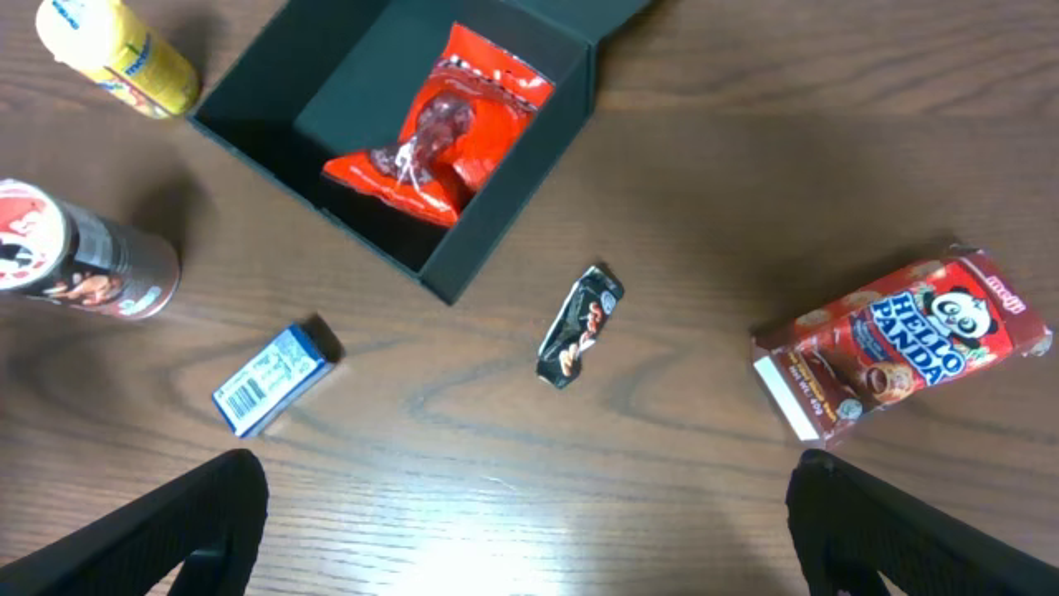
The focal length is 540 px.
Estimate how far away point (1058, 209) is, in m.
0.359
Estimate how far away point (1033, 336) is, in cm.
29.9
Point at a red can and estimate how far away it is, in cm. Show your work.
Location: (86, 264)
Edge pixels: (71, 307), (93, 215)
Apparent size = √((93 − 71)² + (307 − 215)²) = 95 px
Real size ≈ 6.1 cm
Distance = focal length × real size ÷ apparent size = 540 × 6.1 ÷ 95 = 34.7 cm
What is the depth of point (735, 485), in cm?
34.2
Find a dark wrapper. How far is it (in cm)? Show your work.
Location: (598, 292)
Edge pixels: (548, 380), (607, 275)
Apparent size = √((607 − 548)² + (380 − 275)²) = 120 px
Real size ≈ 8.1 cm
Distance = focal length × real size ÷ apparent size = 540 × 8.1 ÷ 120 = 36.5 cm
